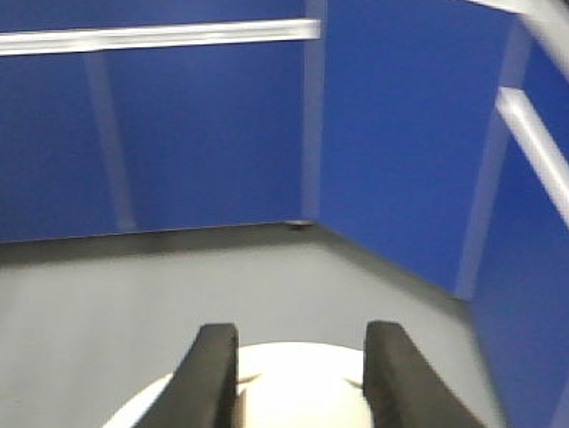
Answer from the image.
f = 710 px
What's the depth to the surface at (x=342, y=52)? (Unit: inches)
The surface at (x=342, y=52) sits about 48.8 in away.
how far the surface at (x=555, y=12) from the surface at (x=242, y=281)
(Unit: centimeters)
It's about 88.3 cm.
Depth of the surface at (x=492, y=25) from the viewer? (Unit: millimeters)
That's 1007 mm.
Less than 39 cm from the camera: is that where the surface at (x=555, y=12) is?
No
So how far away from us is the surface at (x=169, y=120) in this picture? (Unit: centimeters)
135.9 cm or so.
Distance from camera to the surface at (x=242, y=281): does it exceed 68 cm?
Yes
